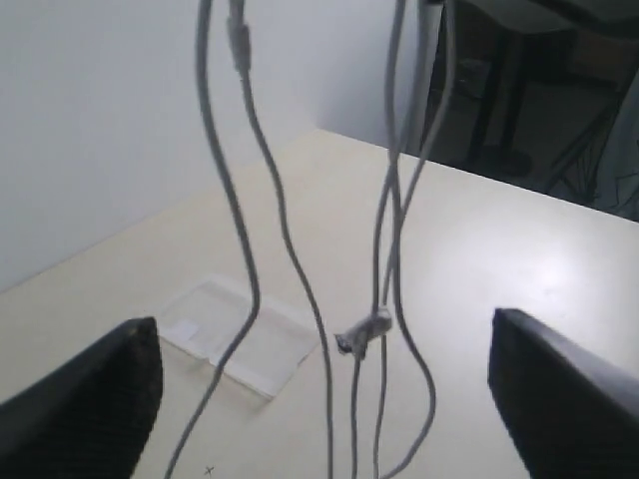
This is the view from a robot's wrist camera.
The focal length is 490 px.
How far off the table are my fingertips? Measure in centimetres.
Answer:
approx. 34.3 centimeters
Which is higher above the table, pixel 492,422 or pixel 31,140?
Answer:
pixel 31,140
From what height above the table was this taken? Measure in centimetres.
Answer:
approx. 43.4 centimeters
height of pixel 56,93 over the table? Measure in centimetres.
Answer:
approx. 22.6 centimeters
